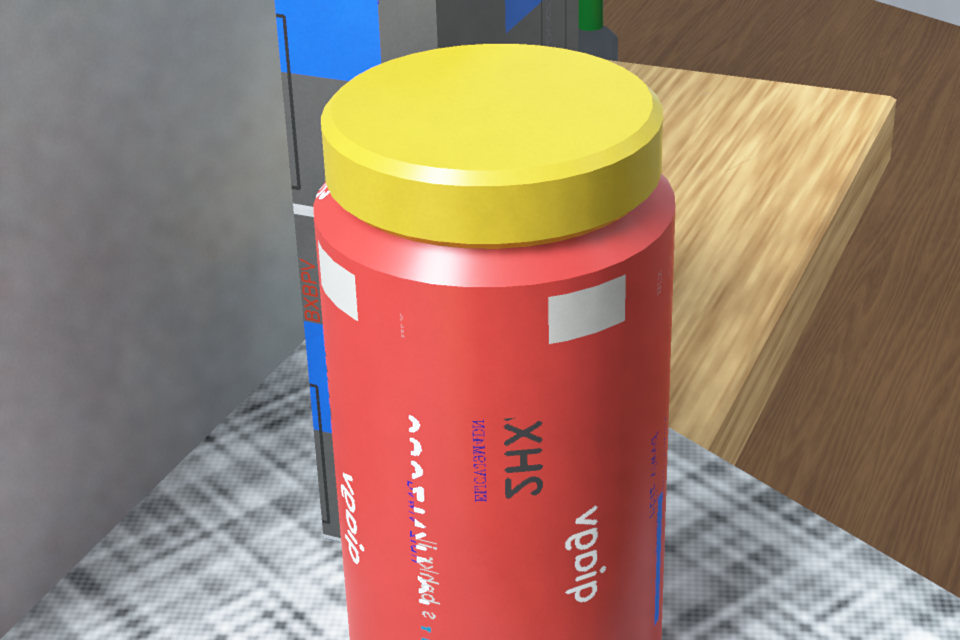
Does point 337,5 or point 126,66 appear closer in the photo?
point 337,5

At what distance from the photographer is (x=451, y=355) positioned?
0.31m

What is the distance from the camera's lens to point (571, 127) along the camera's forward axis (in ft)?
1.01

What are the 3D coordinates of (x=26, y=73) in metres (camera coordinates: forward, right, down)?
(0.376, -0.099, -0.054)

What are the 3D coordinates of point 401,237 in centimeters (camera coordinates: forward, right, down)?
(30.4, -1.4, -1.5)

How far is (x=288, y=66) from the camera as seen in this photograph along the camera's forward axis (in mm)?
371

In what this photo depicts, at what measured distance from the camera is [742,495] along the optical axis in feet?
1.47

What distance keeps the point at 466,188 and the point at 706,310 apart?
9.89 inches

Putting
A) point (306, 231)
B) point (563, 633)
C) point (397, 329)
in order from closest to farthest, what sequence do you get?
point (397, 329), point (563, 633), point (306, 231)

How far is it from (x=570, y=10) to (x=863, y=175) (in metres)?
0.24

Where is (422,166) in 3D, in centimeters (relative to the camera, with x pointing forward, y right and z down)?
(29.5, -1.0, -2.6)

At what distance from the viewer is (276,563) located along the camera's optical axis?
1.403 feet

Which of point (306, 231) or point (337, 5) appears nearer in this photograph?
point (337, 5)

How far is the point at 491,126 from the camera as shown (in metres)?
0.31

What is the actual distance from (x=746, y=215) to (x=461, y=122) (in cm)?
29.3

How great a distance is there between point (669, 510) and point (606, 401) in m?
0.13

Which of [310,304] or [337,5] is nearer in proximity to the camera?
[337,5]

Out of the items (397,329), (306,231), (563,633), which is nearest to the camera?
(397,329)

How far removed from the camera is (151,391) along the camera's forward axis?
0.45m

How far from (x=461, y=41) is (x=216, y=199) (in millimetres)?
118

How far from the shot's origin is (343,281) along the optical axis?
0.31 metres

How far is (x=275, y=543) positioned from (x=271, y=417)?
0.06m

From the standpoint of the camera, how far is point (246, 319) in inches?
19.14
